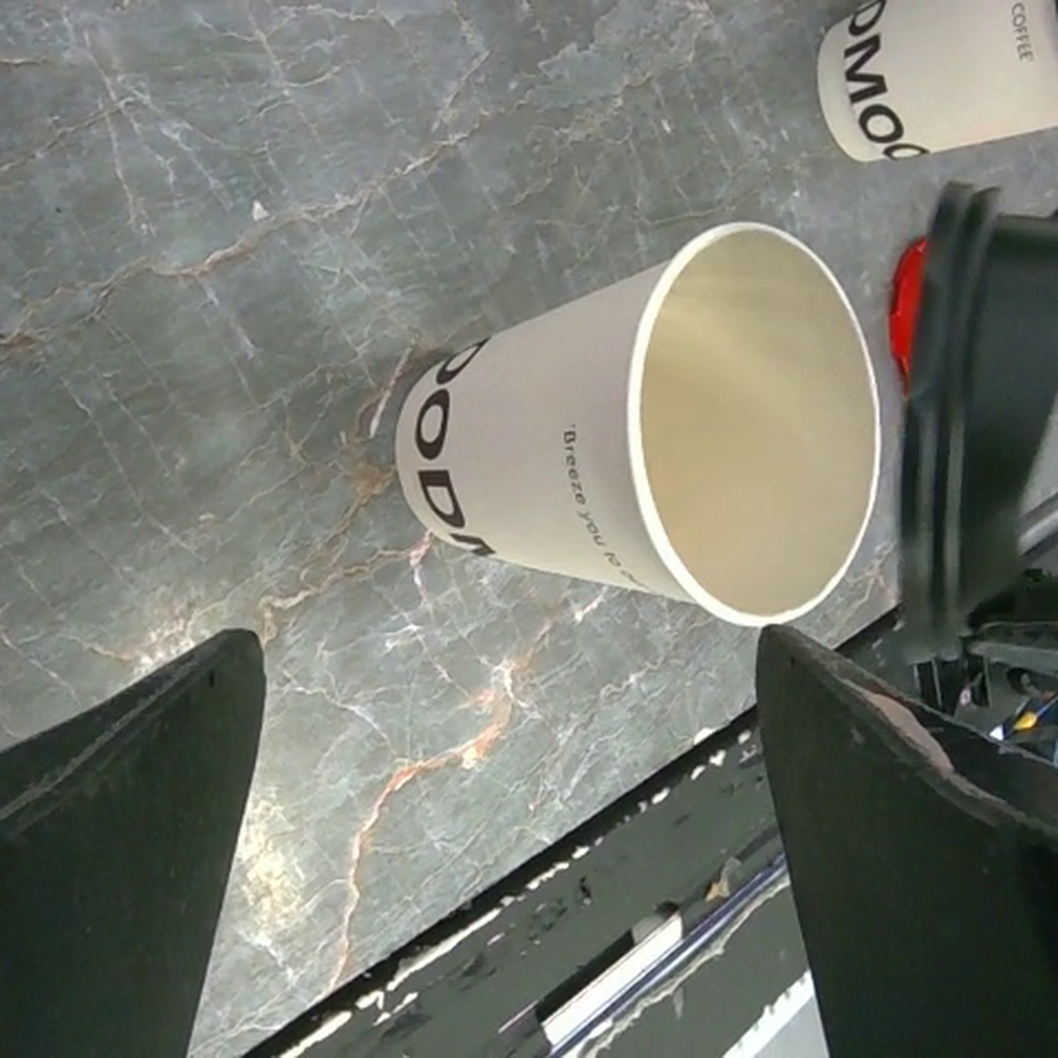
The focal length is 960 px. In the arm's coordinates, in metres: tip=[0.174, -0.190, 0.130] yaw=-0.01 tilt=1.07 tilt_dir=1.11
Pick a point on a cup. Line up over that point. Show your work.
Cup: pixel (946, 76)
Spot straight below the gripper: (215, 615)
Offset right in the image ≈ 0.262 m
Offset up in the image ≈ 0.198 m
Image right, in the arm's axes = (cos(yaw), sin(yaw)) = (cos(-0.01), sin(-0.01)) = (1.000, -0.010)
Image up, in the arm's axes = (-sin(yaw), cos(yaw)) = (0.010, 1.000)
Move = offset right × image right + offset up × image up = 0.262 × (1.000, -0.010) + 0.198 × (0.010, 1.000) = (0.264, 0.195) m
New position = tip + move = (0.174, -0.190) + (0.264, 0.195) = (0.438, 0.005) m
Length of the move = √(0.264² + 0.195²) = 0.328 m
Lined up to begin with (within 0.02 m)? 0.328 ≥ 0.02, so no
